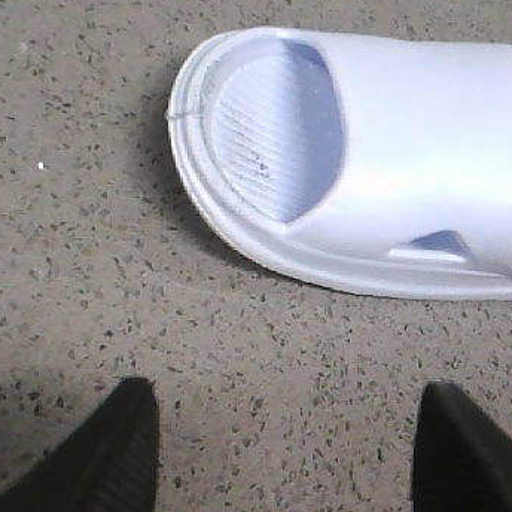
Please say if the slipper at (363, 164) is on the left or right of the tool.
right

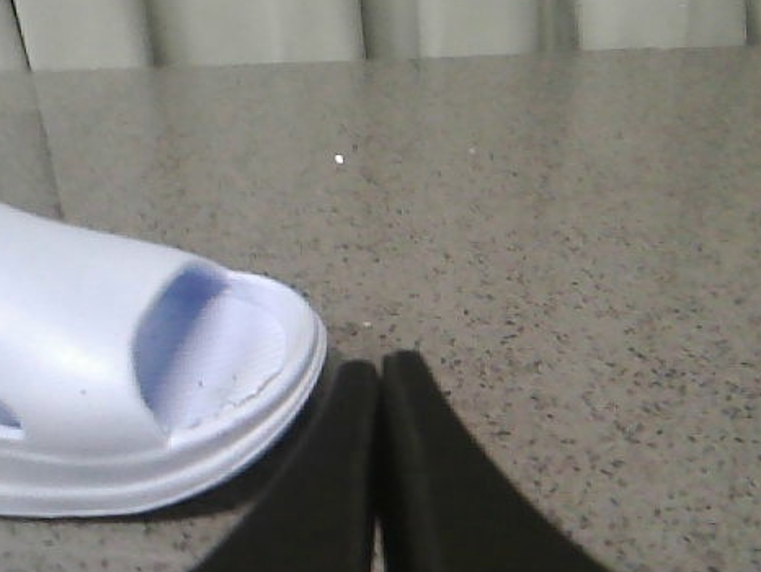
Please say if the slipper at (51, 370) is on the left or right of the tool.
left

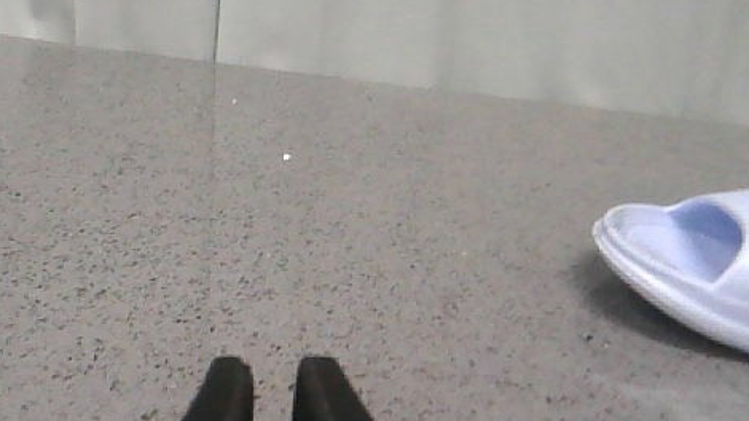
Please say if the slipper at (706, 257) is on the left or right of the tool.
right

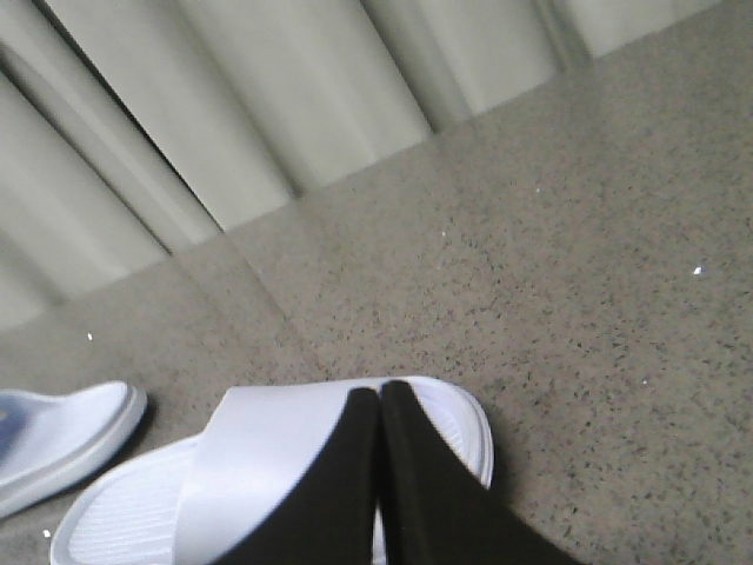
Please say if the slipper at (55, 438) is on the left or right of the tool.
left

